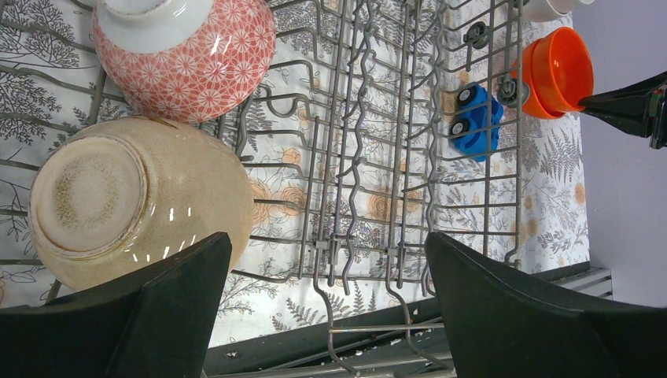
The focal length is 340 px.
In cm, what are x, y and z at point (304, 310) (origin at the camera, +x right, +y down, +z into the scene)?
(-2.8, 10.7, 30.7)

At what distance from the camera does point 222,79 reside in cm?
19.9

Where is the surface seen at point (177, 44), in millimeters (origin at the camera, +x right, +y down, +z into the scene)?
(-86, -81, 182)

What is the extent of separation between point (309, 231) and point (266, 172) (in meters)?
0.067

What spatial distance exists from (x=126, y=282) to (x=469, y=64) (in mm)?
427

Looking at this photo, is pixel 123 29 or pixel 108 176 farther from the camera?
pixel 123 29

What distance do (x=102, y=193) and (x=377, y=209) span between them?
254 millimetres

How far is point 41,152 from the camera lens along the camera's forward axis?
216mm

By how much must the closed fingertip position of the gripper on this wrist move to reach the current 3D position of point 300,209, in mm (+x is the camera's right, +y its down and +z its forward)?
(-30, -3, 162)

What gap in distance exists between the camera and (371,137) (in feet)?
1.178

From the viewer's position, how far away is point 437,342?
1.293 feet

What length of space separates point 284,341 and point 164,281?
0.234 m

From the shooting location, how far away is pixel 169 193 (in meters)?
0.162

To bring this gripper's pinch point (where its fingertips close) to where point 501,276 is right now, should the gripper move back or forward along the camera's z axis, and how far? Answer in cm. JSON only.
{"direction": "back", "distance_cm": 5.7}

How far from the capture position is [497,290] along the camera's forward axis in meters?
0.086

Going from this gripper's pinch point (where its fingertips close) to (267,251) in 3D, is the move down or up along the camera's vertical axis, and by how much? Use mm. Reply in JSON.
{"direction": "down", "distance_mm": 32}

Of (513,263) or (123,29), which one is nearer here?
(123,29)

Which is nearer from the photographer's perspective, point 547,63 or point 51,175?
point 51,175

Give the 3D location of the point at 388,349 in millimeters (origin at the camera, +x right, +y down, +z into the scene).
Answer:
(56, 165, 356)

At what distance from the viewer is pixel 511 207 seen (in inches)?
19.37

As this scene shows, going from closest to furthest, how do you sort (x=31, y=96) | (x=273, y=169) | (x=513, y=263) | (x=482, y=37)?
(x=31, y=96) < (x=273, y=169) < (x=482, y=37) < (x=513, y=263)

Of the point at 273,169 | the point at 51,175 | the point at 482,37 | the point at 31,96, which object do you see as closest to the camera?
the point at 51,175

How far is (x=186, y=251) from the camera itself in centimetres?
11.5

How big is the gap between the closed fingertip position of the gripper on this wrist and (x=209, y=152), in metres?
0.090

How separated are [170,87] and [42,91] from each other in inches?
3.95

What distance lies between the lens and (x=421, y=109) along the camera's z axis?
40.4 cm

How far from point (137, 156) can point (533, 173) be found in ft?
1.815
